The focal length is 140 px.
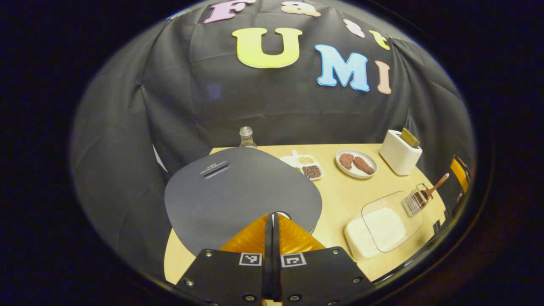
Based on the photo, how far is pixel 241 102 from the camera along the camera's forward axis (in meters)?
0.60

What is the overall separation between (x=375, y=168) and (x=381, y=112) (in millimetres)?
574

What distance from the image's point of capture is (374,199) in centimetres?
37.7

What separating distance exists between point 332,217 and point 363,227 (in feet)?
0.35

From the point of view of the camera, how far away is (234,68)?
49.6 centimetres

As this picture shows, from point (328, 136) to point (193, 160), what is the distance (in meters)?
0.84

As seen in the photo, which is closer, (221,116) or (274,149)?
(221,116)

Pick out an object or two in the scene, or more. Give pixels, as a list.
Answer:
- button [281, 214]
- rice cooker [242, 191]

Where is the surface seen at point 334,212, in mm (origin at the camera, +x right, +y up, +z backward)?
(198, -204, -365)

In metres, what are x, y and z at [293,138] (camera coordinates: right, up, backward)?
(0.125, 0.115, -0.773)

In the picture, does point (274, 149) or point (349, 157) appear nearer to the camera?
point (349, 157)

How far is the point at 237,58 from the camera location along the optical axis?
0.47 metres

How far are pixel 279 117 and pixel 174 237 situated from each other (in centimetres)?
74.0

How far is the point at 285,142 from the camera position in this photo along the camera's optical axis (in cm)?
78.1

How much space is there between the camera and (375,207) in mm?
338

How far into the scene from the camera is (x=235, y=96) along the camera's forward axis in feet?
1.91

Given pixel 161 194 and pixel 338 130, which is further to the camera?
pixel 338 130

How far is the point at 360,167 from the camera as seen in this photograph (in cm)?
52.5
